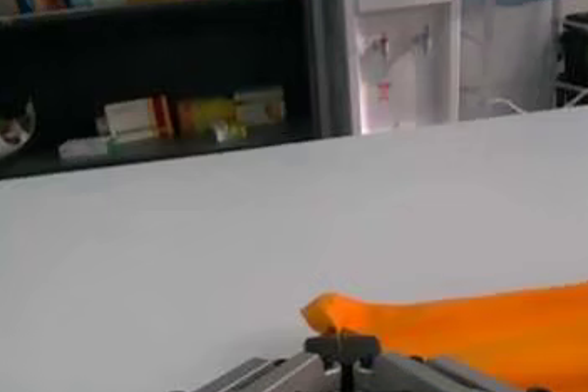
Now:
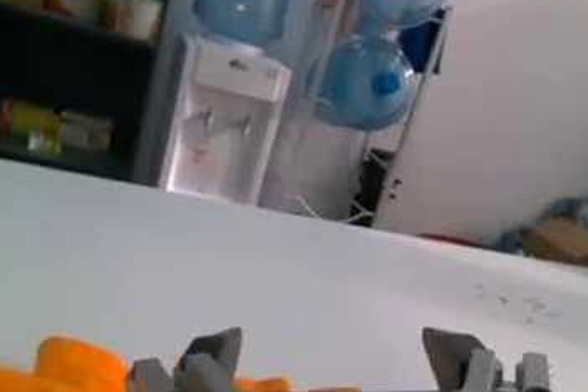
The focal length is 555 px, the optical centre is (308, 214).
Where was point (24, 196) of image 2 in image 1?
[310, 181]
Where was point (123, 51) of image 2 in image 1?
[268, 9]
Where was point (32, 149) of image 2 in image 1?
[221, 142]
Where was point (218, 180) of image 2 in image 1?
[412, 109]
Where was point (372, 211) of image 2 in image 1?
out of view
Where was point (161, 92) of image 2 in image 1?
[323, 38]
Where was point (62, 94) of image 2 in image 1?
[228, 77]
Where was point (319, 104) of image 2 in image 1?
out of view
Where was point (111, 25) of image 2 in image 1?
out of view
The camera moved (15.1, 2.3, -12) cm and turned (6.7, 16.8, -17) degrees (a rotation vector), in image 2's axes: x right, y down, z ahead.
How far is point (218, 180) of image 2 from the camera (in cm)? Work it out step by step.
Match in image 1: (412, 109)
Lens distortion: small
Without the rotation = (412, 109) rotated by (-6.7, -16.8, 17) degrees = (266, 186)
Parallax in x = 266 - 218 = 48 px
Pixels from centre = 266 - 308 = -42 px
Depth = (focal length · move right - pixels from centre · move ahead) / parallax = (555 · 15.1 - (-42) · (-12)) / 48 = (8380.5 - 504) / 48 = 7876.5 / 48 = 164.1 cm
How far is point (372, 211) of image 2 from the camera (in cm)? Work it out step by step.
Match in image 1: out of view, so can't triangulate
Depth ≈ 195.6 cm
